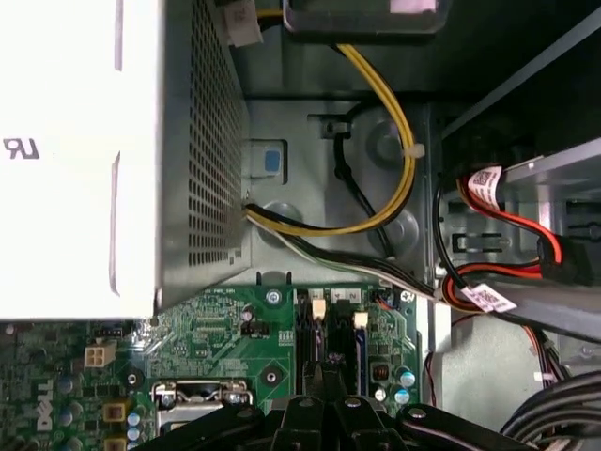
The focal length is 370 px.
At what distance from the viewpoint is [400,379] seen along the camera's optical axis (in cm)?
19.7

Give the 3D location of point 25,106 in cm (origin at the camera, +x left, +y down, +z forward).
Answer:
(4.7, -2.1, 6.3)

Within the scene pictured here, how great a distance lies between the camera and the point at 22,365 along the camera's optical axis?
0.199 meters

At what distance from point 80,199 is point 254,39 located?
3.96 inches

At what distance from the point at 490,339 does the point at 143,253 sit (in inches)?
8.76

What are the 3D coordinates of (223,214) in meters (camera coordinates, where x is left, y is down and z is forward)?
(0.026, -0.006, 0.128)

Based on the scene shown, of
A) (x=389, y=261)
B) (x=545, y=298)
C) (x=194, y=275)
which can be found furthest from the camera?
(x=389, y=261)

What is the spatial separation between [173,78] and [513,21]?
5.14 inches

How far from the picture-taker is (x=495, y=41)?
0.150m

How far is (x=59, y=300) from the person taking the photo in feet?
0.205

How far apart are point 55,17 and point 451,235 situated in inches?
7.95

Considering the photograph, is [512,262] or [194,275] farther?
[512,262]

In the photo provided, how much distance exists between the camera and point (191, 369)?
0.660 feet

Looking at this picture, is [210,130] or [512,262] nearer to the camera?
[210,130]

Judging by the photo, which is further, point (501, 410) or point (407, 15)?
point (501, 410)

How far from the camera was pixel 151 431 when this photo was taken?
7.72 inches

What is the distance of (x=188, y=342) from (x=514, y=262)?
7.49 inches

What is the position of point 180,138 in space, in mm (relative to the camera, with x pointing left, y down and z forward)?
(25, -19, 77)

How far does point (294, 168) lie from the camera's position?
219 millimetres

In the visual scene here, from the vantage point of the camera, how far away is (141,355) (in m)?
0.201

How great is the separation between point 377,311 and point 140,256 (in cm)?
16.4

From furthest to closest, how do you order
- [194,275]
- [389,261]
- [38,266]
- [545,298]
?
[389,261] → [545,298] → [194,275] → [38,266]

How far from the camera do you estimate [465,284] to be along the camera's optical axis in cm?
14.4
